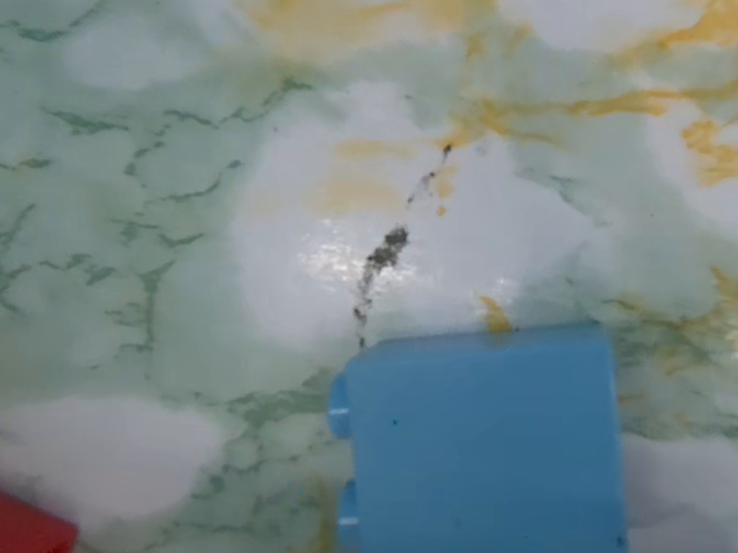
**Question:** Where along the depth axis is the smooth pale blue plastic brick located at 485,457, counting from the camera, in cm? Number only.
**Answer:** 9

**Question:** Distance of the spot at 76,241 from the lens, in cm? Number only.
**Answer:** 12

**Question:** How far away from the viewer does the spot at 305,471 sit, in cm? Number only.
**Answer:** 11

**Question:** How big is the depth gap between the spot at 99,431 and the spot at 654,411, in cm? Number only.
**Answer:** 3

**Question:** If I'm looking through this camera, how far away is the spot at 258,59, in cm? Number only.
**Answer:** 11

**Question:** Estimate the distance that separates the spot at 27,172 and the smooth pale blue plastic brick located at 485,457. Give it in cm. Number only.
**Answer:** 9

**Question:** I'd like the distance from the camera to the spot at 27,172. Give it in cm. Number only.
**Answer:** 12

